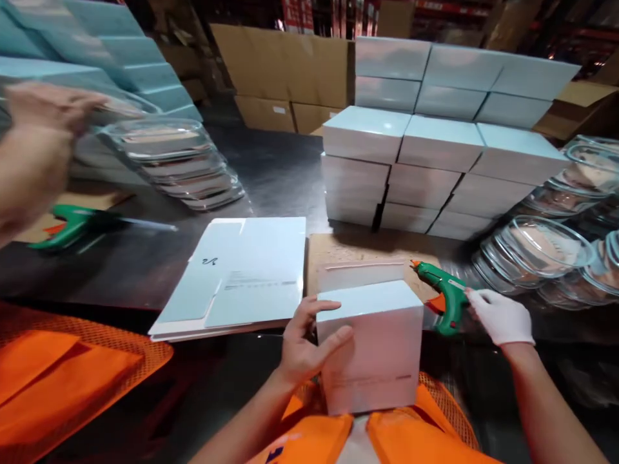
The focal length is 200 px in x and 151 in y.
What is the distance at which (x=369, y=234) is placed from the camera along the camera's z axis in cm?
52.9

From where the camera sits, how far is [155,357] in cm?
53.9

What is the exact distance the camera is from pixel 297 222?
18.54 inches

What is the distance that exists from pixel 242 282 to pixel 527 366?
0.436m

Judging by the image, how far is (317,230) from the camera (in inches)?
20.85

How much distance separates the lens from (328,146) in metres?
0.344

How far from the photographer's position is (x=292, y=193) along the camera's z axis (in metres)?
0.645

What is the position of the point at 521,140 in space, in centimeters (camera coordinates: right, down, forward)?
(36.7, -22.0, 27.4)

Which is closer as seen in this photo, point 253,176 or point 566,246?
point 566,246

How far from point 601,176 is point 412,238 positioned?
0.377 m

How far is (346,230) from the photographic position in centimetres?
54.2

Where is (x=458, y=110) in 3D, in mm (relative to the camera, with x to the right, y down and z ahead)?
(274, -307, 327)

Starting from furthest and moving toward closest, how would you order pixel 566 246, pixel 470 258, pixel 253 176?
1. pixel 253 176
2. pixel 470 258
3. pixel 566 246

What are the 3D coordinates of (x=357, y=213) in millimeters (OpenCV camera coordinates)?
(115, -59, 485)

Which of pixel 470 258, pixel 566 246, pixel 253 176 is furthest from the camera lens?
pixel 253 176

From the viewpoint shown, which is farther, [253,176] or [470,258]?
[253,176]

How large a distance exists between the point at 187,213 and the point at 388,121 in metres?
0.638

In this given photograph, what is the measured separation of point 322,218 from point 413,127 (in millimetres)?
342

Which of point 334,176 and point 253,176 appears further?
point 253,176

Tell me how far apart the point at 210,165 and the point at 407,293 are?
1.753 ft

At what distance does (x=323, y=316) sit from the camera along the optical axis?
0.260 metres

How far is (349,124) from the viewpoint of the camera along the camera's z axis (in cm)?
31.4

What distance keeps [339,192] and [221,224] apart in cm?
25.2
